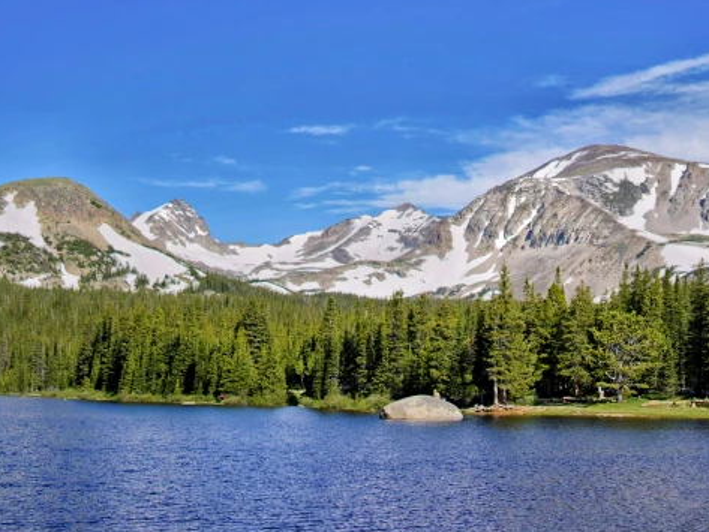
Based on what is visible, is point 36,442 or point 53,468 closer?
point 53,468

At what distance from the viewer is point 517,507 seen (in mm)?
49006

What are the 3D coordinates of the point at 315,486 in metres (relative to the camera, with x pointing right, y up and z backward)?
(-2.15, -12.51, -56.57)

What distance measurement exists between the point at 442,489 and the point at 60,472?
2400 centimetres

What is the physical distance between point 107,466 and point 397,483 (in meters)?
20.1

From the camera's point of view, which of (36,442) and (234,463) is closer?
(234,463)

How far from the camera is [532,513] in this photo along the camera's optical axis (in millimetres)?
47265

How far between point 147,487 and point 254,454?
59.2 feet

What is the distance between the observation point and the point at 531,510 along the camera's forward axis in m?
48.1

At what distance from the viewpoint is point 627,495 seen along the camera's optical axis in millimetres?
51646

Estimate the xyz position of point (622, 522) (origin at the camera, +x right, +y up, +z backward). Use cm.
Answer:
(1230, -1178, -4439)

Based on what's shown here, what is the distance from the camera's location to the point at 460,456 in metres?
70.9

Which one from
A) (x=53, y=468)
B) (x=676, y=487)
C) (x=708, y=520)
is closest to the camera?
(x=708, y=520)

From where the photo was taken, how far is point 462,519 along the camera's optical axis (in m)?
46.0

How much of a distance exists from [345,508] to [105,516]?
11186mm

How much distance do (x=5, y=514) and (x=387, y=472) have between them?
23.4 meters

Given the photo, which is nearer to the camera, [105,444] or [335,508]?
[335,508]

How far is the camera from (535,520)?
45.4 m

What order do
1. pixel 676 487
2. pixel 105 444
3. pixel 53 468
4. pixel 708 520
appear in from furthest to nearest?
pixel 105 444, pixel 53 468, pixel 676 487, pixel 708 520

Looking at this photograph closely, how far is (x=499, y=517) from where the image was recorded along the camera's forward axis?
4631 cm

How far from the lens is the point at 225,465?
219 ft

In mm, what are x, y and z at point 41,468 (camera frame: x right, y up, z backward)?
(-19566, -12739, -64446)

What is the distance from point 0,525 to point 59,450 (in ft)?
106
